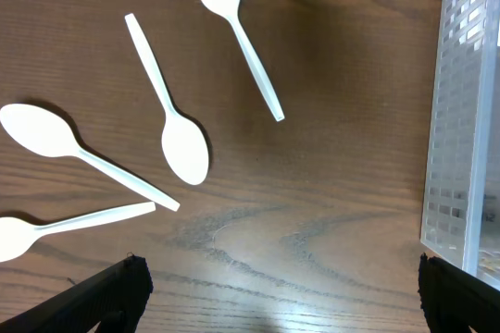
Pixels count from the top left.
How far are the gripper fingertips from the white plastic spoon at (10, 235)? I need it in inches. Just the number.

11.8

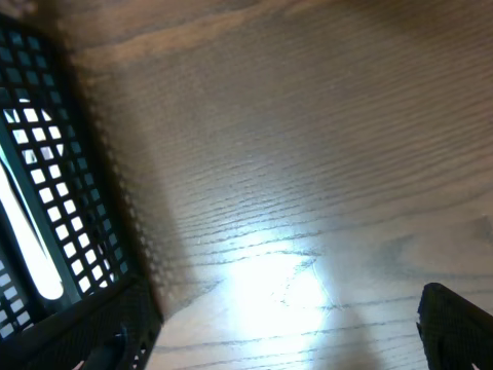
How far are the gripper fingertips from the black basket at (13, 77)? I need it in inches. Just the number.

8.4

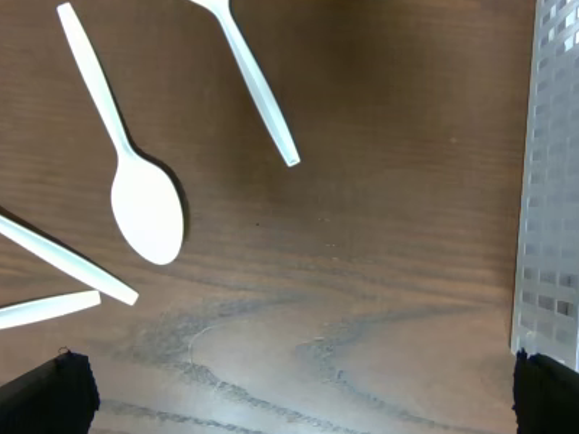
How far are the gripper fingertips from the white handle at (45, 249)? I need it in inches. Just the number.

9.3

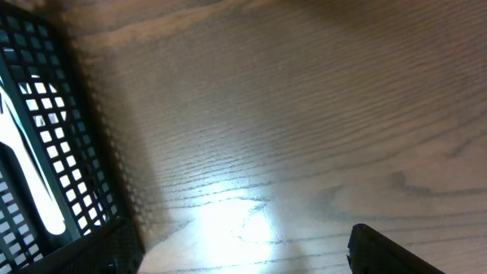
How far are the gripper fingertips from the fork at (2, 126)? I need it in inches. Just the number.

11.5

